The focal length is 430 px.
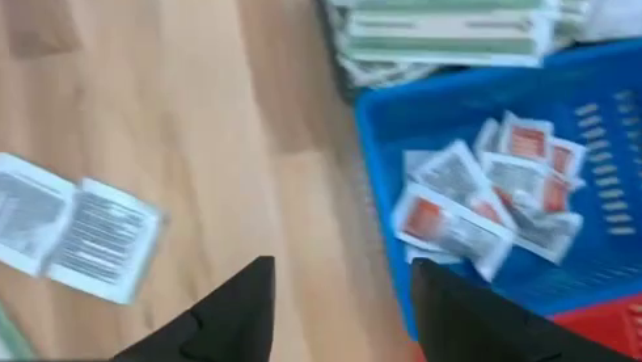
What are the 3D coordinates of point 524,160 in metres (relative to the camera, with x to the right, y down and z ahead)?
(0.113, -0.011, 0.242)

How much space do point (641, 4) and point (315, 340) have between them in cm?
22.9

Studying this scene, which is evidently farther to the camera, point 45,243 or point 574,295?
point 45,243

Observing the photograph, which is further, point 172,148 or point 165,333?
point 172,148

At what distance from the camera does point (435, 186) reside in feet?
0.777

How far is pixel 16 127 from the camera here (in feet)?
0.754

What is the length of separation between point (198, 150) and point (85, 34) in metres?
0.094

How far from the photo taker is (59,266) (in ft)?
0.721

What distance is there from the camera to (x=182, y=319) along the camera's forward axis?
2.78 inches

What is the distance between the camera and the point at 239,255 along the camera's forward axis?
232mm

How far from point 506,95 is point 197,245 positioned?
0.593 ft

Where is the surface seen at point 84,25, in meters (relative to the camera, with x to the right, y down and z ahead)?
(-0.136, -0.089, 0.243)

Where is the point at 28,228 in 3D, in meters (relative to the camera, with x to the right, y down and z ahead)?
(-0.157, 0.026, 0.220)

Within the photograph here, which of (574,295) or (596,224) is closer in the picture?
(574,295)

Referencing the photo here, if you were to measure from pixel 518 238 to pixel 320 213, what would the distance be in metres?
0.112

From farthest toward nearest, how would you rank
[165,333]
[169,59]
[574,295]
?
[169,59] → [574,295] → [165,333]

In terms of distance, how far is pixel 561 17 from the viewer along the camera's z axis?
223 mm

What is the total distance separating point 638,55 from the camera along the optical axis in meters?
0.212

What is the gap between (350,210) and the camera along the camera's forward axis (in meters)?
0.243

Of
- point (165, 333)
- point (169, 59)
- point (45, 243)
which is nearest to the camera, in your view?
point (165, 333)

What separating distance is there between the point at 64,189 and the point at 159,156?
53 millimetres

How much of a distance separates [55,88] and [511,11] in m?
0.239

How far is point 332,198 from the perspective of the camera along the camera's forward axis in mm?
243
